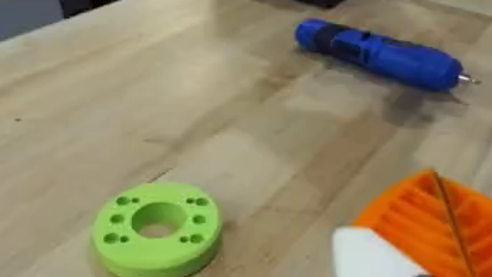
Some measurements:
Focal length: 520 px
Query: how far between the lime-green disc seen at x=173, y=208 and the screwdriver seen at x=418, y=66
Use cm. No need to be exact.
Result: 33 centimeters
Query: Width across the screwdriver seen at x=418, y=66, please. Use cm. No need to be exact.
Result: 4 centimeters
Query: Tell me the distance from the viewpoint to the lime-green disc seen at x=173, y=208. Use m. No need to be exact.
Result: 0.39 meters
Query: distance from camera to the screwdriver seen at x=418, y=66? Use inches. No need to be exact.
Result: 23 inches
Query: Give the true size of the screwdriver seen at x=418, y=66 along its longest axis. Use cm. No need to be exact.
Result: 22 centimeters
